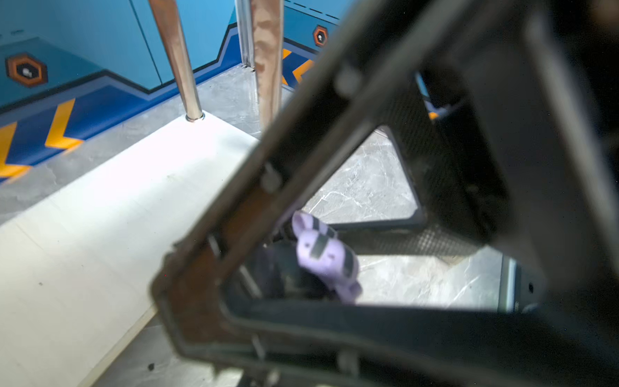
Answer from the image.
Depth reading at point [146, 237]? I need it in centimeters.
26.9 cm

I wonder if point [173, 108] is further away from the camera than point [54, 165]. (Y/N)
Y

Camera distance of point [270, 15]? I need it in centimeters.
22.2 cm

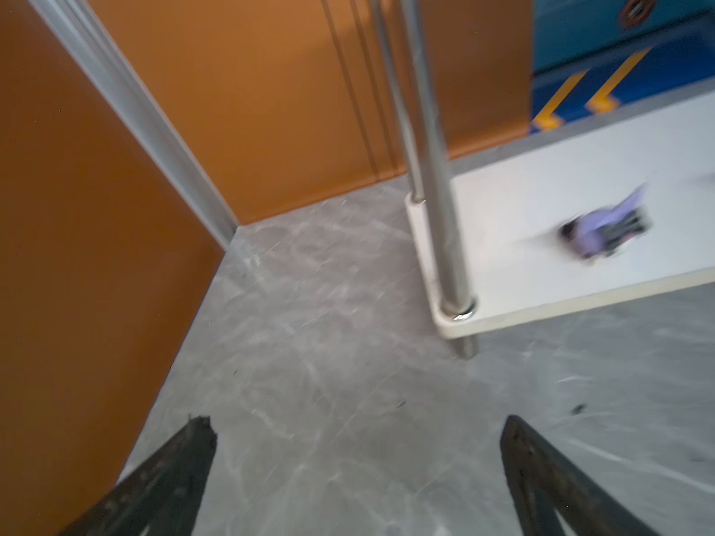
Depth reading at point [627, 394]? I need it in centimeters.
22.8 cm

I wonder if point [429, 445] is further away from the camera than point [215, 352]. (Y/N)
N

Camera distance of point [493, 320]? I need it in centimeters.
23.6 cm

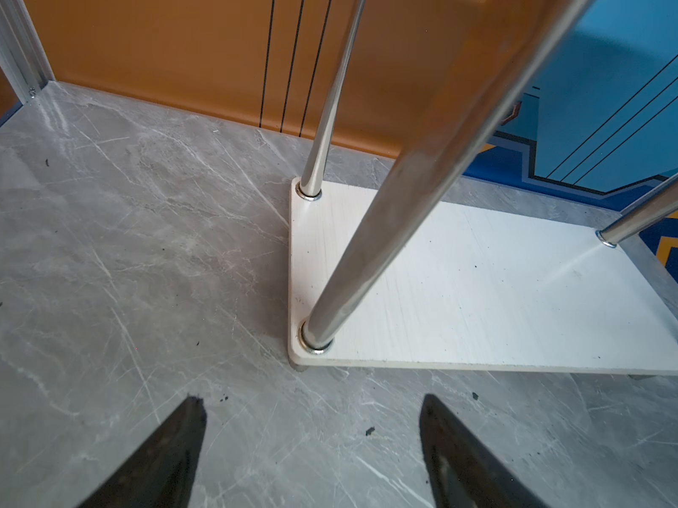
Depth reading at point [587, 110]? I need it in centimeters.
53.4 cm

I wonder if point [49, 285] is further away from the camera than point [618, 153]. (Y/N)
N

Camera distance of point [354, 344]? I need it in centimeters.
24.4 cm

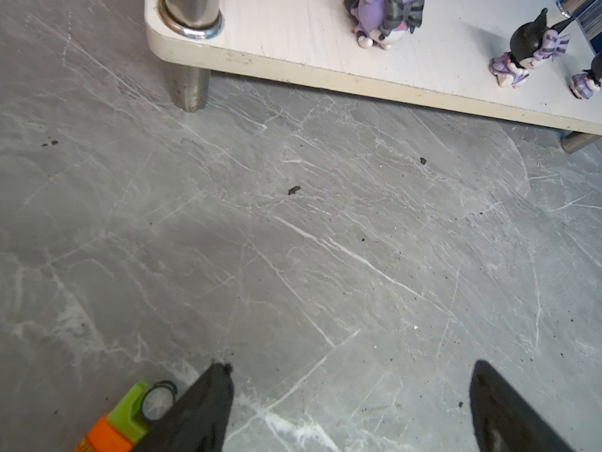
Depth reading at point [391, 370]? I need it in centimeters.
21.5 cm

I wonder if point [0, 410] is further away from the camera than point [5, 156]. (Y/N)
N

Camera distance of point [311, 137]? I need it in centimeters.
25.0 cm

